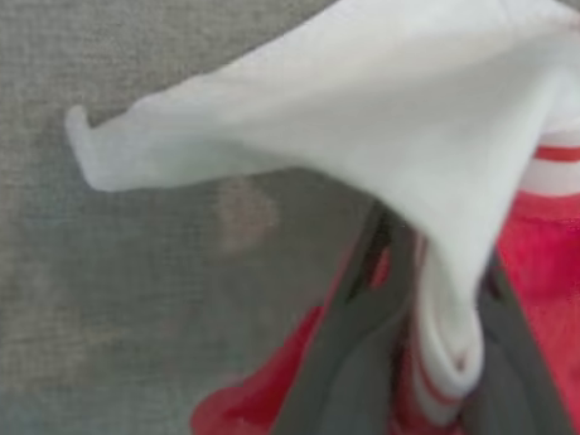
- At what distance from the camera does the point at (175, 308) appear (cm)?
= 16.3
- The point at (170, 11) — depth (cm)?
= 15.3
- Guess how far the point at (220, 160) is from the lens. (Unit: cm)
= 15.7
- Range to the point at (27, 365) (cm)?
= 15.6
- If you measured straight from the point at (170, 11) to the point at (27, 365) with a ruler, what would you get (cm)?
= 8.9
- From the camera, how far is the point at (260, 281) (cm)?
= 16.8
